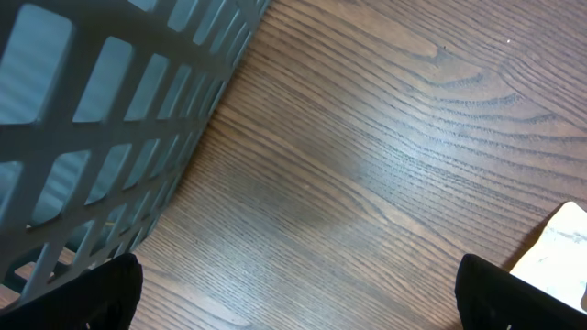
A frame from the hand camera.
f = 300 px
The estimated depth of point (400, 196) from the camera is 10 inches.
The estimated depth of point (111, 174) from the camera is 5 inches.
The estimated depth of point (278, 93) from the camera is 10 inches.
